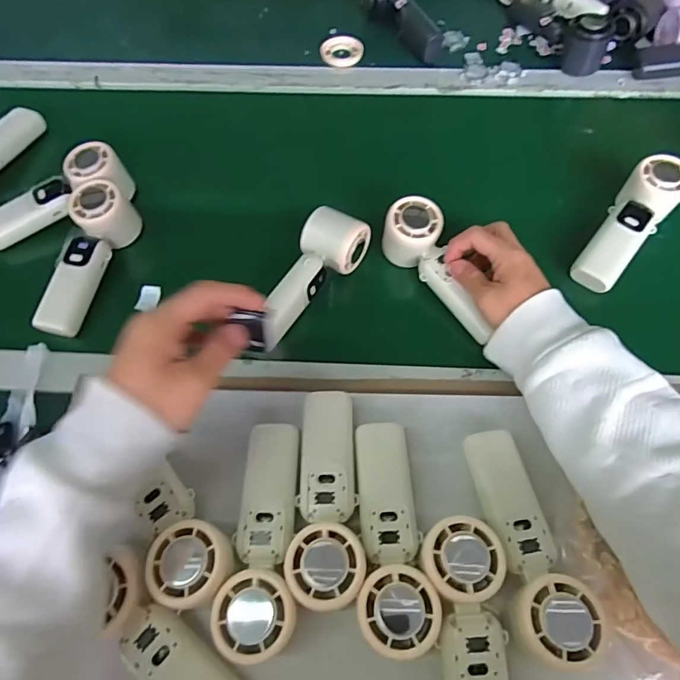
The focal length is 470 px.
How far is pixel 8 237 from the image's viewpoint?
1.698 ft

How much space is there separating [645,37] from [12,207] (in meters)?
0.844

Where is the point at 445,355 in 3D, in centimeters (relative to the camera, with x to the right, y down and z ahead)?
(12.3, 1.8, 54.6)

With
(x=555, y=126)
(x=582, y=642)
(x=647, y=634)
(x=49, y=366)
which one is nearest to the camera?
(x=582, y=642)

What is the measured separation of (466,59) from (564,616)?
664mm

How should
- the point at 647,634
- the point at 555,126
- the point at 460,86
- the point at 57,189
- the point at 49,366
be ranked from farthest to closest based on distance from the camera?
1. the point at 555,126
2. the point at 460,86
3. the point at 57,189
4. the point at 49,366
5. the point at 647,634

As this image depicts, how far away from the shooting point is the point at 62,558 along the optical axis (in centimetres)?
25.6

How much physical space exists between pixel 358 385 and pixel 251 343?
14.2 centimetres

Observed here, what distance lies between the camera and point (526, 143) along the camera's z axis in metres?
0.742

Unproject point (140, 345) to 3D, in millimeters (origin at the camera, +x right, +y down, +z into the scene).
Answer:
(-122, 3, 285)

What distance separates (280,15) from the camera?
2.308ft

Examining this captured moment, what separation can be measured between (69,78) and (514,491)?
29.83 inches

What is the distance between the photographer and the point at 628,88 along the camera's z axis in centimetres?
62.0

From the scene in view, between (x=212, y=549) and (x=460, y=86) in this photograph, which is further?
(x=460, y=86)

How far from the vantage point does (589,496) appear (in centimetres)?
34.6

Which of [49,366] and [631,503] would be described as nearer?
[631,503]

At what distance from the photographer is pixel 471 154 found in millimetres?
781

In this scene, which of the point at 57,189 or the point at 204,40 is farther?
the point at 204,40

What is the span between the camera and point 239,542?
0.352m

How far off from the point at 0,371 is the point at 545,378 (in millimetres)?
600

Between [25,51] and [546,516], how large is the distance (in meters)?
0.912

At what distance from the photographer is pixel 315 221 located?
1.549ft

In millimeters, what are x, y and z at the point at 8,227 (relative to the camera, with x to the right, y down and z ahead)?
(-366, -124, 517)
